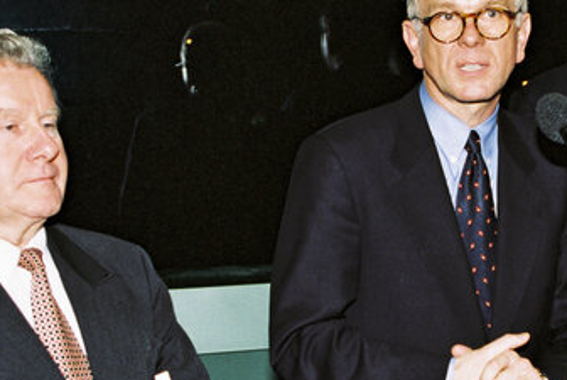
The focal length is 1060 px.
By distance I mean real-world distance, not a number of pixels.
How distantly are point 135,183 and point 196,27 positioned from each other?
22.5 inches

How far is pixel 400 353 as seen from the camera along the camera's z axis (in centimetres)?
196

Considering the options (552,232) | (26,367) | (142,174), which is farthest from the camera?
(142,174)

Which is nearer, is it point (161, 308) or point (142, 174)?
point (161, 308)

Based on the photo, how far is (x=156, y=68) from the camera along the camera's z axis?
3.69 meters

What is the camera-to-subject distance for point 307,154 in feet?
7.00

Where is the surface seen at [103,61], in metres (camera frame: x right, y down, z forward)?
(-0.59, -0.42, 3.62)

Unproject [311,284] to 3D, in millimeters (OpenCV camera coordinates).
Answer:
(54, 181, 2036)

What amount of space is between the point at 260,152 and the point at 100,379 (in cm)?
204

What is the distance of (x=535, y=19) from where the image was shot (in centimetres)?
407

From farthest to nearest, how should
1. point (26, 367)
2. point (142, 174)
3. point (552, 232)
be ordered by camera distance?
point (142, 174) → point (552, 232) → point (26, 367)

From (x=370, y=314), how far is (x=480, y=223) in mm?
285

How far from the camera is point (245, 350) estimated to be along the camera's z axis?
141 inches

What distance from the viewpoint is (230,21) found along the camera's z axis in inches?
149

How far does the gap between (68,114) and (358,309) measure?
1785mm

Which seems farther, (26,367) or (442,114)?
(442,114)

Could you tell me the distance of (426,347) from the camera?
2.03 m

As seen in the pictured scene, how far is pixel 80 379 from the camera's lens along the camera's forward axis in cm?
189

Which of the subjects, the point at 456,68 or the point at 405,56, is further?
the point at 405,56

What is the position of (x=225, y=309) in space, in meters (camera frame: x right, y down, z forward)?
(-0.19, 0.40, 3.55)

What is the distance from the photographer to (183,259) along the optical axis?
373 centimetres

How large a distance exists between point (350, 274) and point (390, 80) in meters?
2.06

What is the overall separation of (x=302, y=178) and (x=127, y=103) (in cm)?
167
